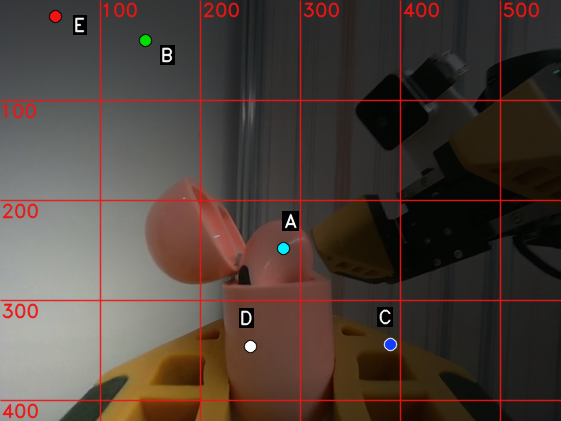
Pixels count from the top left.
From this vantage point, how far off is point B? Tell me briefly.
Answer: That's 678 millimeters.
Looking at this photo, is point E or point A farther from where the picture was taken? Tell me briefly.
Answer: The more distant is point E.
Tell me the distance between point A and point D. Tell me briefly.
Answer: I'd say 20 millimeters.
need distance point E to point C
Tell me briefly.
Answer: Roughly 676 millimeters.
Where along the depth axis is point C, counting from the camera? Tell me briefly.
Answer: 74 millimeters.
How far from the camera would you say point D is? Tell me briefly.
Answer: It's roughly 60 millimeters from the lens.
